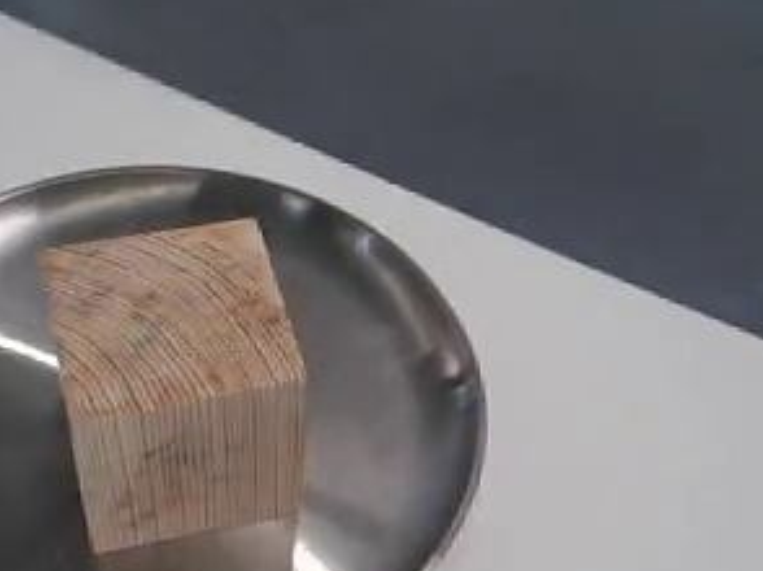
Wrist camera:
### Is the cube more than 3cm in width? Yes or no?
Yes.

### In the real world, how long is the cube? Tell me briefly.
Roughly 11.1cm at its longest.

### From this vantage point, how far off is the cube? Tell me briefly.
The cube sits about 43.3cm away.

